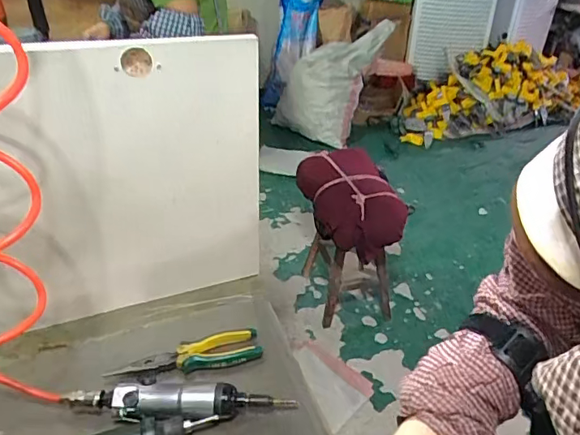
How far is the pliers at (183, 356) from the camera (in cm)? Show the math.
Edges: (103, 375), (255, 338)
True size across the view ≈ 21.2 cm
Size in the image = √((255 - 103)² + (375 - 338)²) = 156 px
Focal length ≈ 490 px
Distance from the camera = focal length · true size / size in the image = 490 · 21.2 / 156 = 66.6 cm
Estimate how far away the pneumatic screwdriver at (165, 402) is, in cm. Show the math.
Edges: (66, 402), (296, 402)
True size across the view ≈ 27.7 cm
Size in the image = 296 - 66 = 230 px
Distance from the camera = focal length · true size / size in the image = 490 · 27.7 / 230 = 59.0 cm
